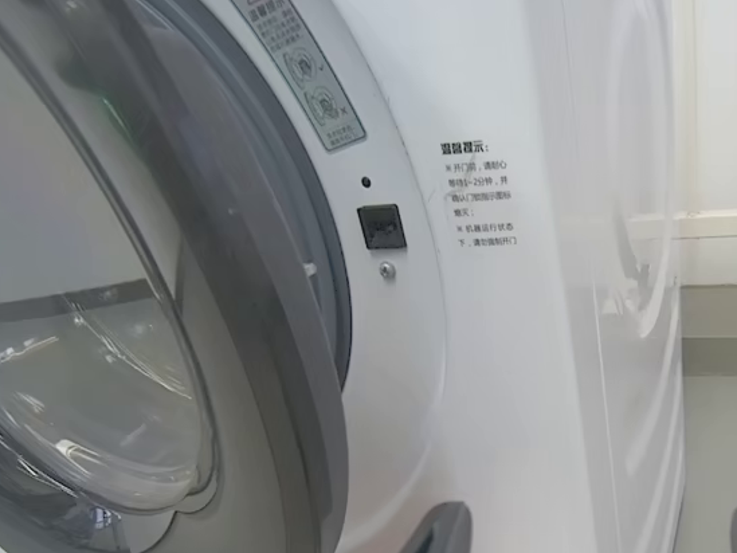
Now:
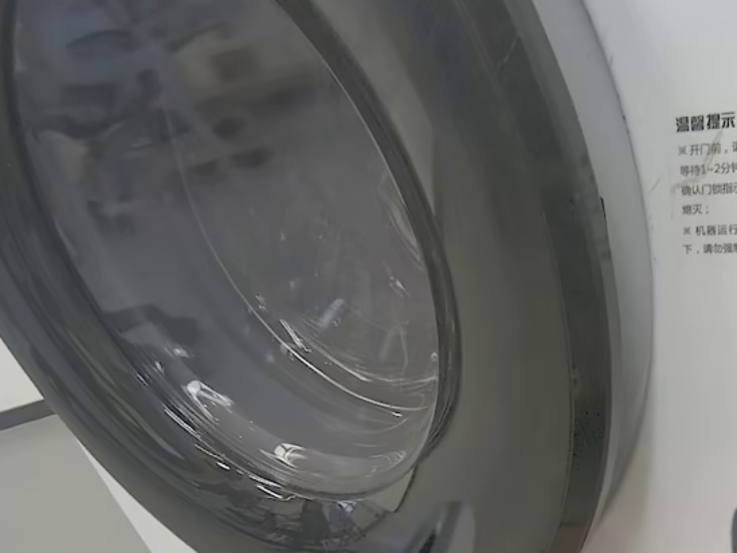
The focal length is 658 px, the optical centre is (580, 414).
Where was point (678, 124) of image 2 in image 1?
[443, 148]
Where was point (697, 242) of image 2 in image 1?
[468, 237]
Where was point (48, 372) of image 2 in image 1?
out of view
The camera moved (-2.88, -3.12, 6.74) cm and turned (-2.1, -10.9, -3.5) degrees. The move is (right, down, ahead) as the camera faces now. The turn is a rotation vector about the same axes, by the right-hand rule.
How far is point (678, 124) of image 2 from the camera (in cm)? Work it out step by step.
Match in image 1: (443, 148)
Lens distortion: small
With the camera's turn undone = (443, 148) rotated by (2.1, 10.9, 3.5) degrees = (586, 121)
Disparity in x = 586 − 678 = -92 px
Pixels from centre = 586 − 580 = 6 px
Depth = (focal length × move right − pixels from centre × move ahead) / disparity = (658 × (-2.88) − 6 × 6.74) / (-92) = (-1895.04 − 40.44) / (-92) = -1935.48 / (-92) = 21.0 cm
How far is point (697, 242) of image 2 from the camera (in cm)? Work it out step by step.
Match in image 1: (468, 237)
Lens distortion: small
With the camera's turn undone = (468, 237) rotated by (2.1, 10.9, 3.5) degrees = (605, 211)
Disparity in x = 605 − 697 = -92 px
Pixels from centre = 605 − 580 = 25 px
Depth = (focal length × move right − pixels from centre × move ahead) / disparity = (658 × (-2.88) − 25 × 6.74) / (-92) = (-1895.04 − 168.5) / (-92) = -2063.54 / (-92) = 22.4 cm
